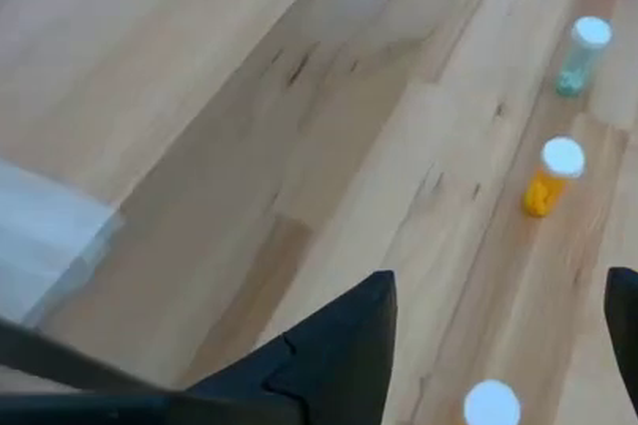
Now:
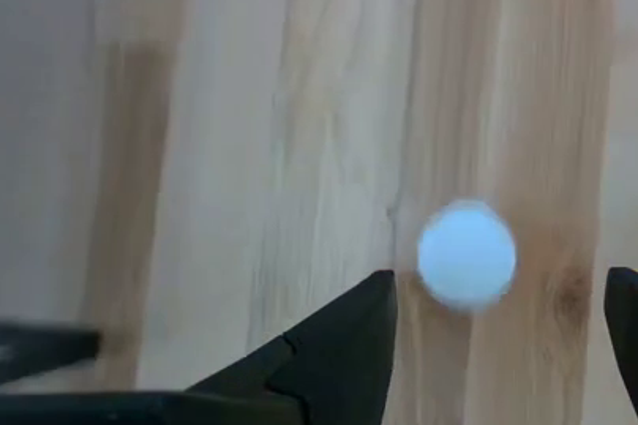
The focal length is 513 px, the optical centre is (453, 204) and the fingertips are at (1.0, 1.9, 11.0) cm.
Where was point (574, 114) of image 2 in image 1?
[551, 357]
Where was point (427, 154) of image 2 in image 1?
[457, 352]
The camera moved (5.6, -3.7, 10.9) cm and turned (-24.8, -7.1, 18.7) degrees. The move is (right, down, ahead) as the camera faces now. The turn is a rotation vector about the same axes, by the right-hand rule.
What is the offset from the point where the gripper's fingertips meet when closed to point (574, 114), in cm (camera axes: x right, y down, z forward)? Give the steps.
Match in image 1: (551, 357)
Lens distortion: small
With the camera's turn undone = (551, 357) rotated by (24.8, 7.1, -18.7) degrees = (625, 84)
Parallax in x = 625 − 574 = 51 px
Pixels from centre = 625 − 453 = 172 px
Depth = (focal length × move right − pixels from centre × move ahead) / parallax = (513 × 5.6 − 172 × 10.9) / 51 = (2872.8 − 1874.8) / 51 = 998 / 51 = 19.6 cm
Right of the camera = (x − centre x) × depth / focal length = (574 − 453) × 19.6 / 513 = 4.6 cm
Down from the camera = (y − centre y) × depth / focal length = (114 − 204) × 19.6 / 513 = -3.4 cm
Offset = (right, down, depth) − fingertips = (4.6, -3.4, 19.6) − (1.0, 1.9, 11.0) = (3.6, -5.3, 8.6) cm
Between the fingers? no
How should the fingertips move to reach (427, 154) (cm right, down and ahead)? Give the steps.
Match in image 1: (457, 352)
Lens distortion: small
With the camera's turn undone = (457, 352) rotated by (24.8, 7.1, -18.7) degrees = (531, 110)
Parallax in x = 531 − 427 = 104 px
Pixels from centre = 531 − 453 = 78 px
Depth = (focal length × move right − pixels from centre × move ahead) / parallax = (513 × 5.6 − 78 × 10.9) / 104 = (2872.8 − 850.2) / 104 = 2022.6 / 104 = 19.4 cm
Right of the camera = (x − centre x) × depth / focal length = (427 − 453) × 19.4 / 513 = -1.0 cm
Down from the camera = (y − centre y) × depth / focal length = (154 − 204) × 19.4 / 513 = -1.9 cm
Offset = (right, down, depth) − fingertips = (-1.0, -1.9, 19.4) − (1.0, 1.9, 11.0) = (-2.0, -3.8, 8.4) cm
Between the fingers? no
